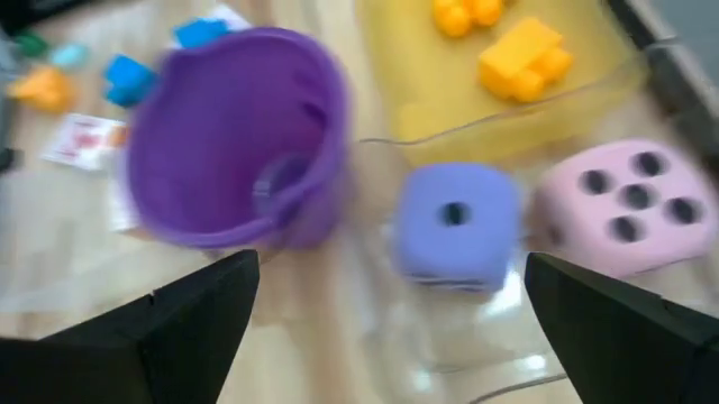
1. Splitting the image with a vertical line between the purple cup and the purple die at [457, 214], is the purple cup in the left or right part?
left
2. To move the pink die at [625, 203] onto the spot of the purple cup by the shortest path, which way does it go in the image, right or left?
left
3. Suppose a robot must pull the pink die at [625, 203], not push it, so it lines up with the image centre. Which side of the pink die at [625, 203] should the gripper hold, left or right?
left
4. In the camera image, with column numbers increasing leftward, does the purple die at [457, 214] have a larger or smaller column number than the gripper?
smaller
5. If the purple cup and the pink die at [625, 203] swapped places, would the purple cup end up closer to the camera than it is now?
yes
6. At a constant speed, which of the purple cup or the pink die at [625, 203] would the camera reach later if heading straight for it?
the purple cup
